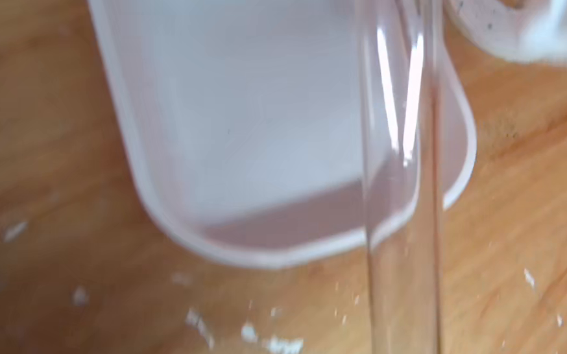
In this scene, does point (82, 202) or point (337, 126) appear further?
point (337, 126)

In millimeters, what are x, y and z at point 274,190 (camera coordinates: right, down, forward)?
(-2, 8, 269)

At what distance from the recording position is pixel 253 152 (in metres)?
0.28

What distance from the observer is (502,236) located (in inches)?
10.63

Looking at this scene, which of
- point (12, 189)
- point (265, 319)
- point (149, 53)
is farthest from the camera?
point (149, 53)

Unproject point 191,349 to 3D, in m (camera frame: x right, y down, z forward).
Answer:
(-0.043, 0.083, 0.242)

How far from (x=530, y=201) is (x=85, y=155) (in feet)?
0.91

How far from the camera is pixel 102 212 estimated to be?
0.27 m

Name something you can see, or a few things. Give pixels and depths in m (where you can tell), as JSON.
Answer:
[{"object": "clear test tube", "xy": [404, 232]}, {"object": "white tray", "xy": [221, 49], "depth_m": 0.301}]

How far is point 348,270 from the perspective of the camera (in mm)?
259

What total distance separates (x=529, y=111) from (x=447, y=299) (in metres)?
0.16

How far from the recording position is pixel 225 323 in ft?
0.81

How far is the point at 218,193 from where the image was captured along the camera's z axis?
26.6 centimetres

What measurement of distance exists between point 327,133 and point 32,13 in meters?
0.17

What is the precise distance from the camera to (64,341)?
24.3 centimetres

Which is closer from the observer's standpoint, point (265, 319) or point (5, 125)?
point (265, 319)

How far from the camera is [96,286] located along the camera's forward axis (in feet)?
0.83

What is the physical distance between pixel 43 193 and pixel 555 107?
34.0 cm
